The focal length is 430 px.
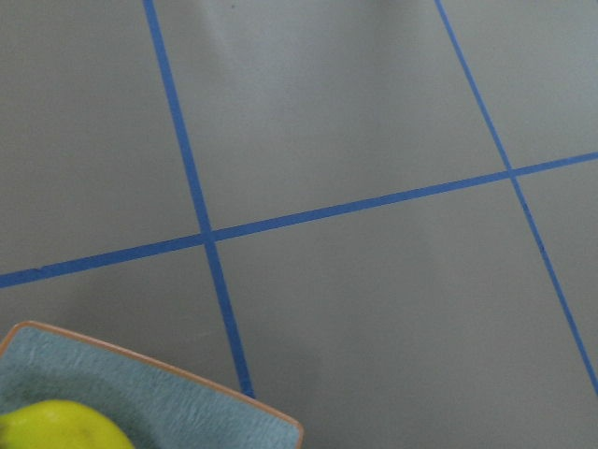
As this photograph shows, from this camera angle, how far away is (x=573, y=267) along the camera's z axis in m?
0.554

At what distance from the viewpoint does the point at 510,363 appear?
47.5cm

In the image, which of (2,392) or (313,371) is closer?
(2,392)

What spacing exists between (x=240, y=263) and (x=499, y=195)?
0.345m

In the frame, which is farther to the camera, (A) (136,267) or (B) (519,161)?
(B) (519,161)

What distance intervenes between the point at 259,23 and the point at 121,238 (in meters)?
0.286

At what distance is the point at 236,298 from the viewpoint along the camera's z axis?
0.387 m

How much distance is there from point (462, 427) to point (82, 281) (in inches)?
15.00

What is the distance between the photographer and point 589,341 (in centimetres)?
52.7

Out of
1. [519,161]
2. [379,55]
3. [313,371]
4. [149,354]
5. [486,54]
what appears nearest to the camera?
[149,354]

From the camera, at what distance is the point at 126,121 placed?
398 mm

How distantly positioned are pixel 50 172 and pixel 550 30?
748 millimetres

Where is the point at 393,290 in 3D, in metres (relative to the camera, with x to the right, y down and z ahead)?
(0.098, 0.066, 0.449)

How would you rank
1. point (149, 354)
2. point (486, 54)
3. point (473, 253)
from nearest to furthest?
point (149, 354), point (473, 253), point (486, 54)

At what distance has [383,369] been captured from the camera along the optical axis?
16.49 inches

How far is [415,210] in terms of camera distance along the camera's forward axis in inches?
19.23

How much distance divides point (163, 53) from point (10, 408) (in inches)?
13.05

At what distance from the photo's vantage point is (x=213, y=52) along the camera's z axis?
1.485 ft

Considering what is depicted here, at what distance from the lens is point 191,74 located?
436 mm

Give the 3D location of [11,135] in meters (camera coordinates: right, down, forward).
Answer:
(-0.239, -0.076, 0.359)

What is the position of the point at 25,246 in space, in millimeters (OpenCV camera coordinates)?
(-214, 16, 339)

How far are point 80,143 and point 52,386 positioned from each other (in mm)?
206

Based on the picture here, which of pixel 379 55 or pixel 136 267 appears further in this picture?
pixel 379 55
